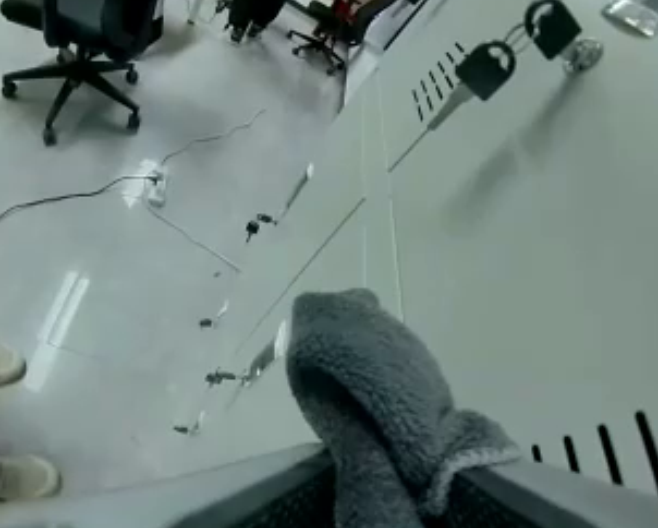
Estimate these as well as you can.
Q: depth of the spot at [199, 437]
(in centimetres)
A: 59.0
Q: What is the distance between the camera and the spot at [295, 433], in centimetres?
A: 22.5
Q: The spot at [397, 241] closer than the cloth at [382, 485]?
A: No
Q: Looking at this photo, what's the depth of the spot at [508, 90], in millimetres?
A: 152
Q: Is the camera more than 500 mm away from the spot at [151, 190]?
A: Yes
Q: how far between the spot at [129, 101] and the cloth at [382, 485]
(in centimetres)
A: 179.6
